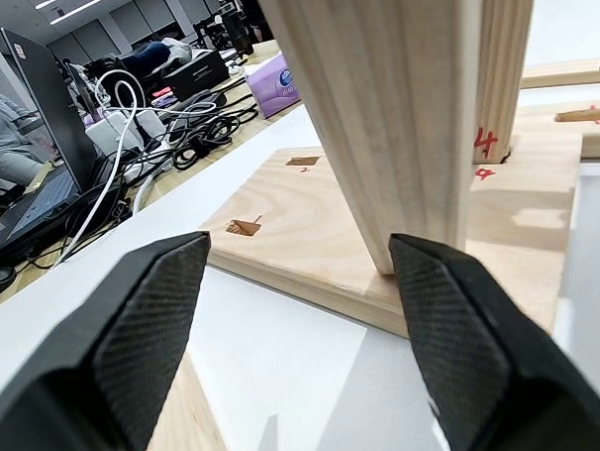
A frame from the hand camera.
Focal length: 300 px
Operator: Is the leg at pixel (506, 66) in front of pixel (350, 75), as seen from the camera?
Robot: No
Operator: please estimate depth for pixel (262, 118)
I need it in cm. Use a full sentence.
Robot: The z-distance from the camera to pixel (262, 118) is 57.1 centimeters.
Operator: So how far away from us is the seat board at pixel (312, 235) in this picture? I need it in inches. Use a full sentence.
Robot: The seat board at pixel (312, 235) lies at roughly 6.9 inches from the camera.
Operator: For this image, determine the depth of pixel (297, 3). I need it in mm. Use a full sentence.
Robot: In this image, the depth of pixel (297, 3) is roughly 64 millimeters.
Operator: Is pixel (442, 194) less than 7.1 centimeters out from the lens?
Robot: No
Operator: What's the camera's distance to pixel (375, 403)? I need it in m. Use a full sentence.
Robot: The distance from the camera to pixel (375, 403) is 0.130 meters.
